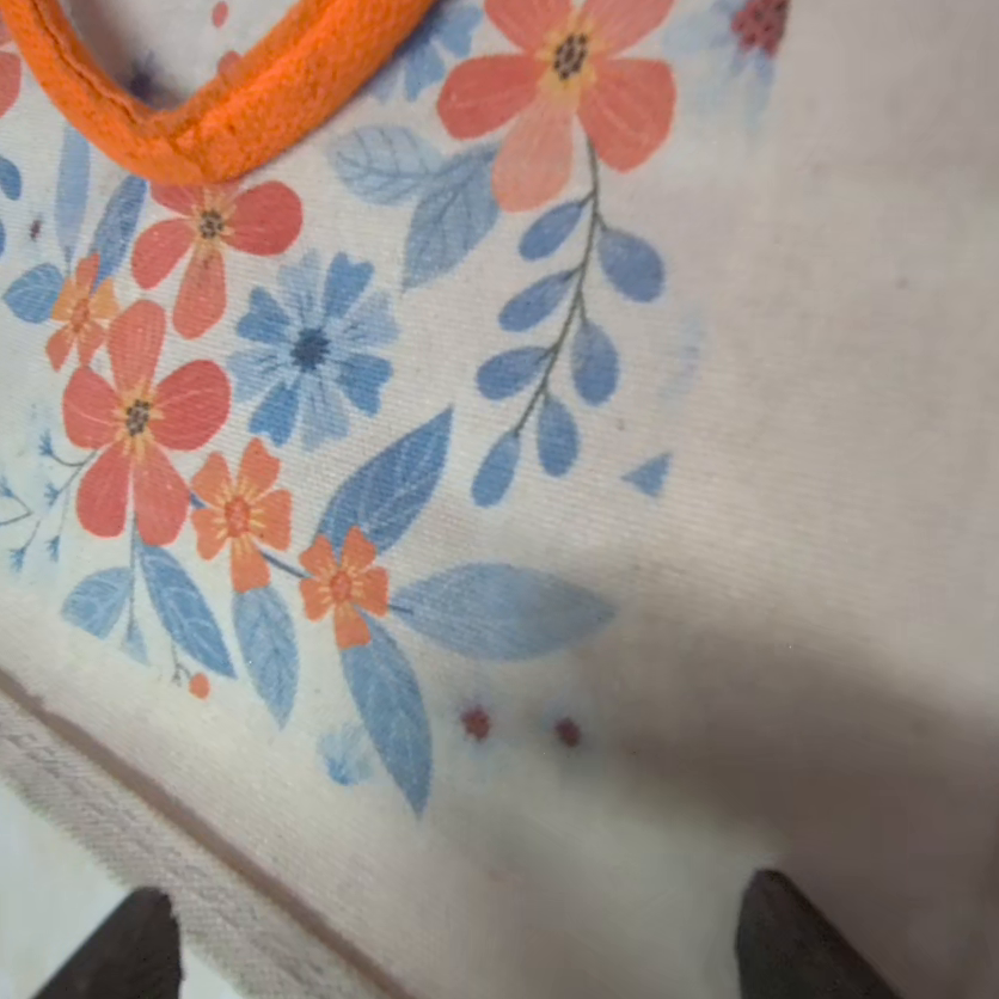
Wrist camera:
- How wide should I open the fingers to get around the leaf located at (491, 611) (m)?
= 0.013
